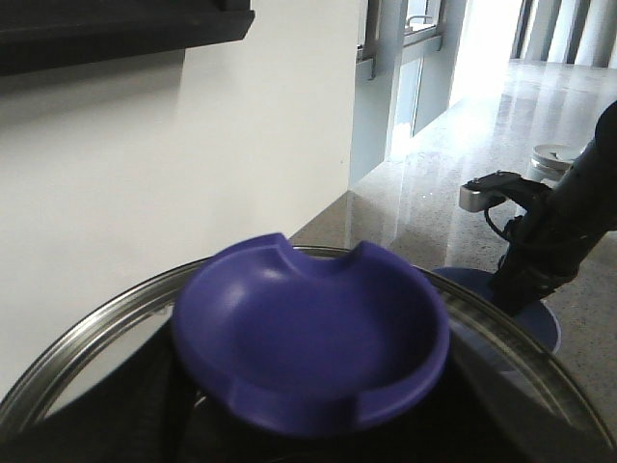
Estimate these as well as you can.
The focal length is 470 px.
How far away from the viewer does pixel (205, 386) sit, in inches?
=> 3.5
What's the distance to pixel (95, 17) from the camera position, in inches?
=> 11.3
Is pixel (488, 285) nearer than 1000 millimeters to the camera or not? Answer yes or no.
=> Yes.
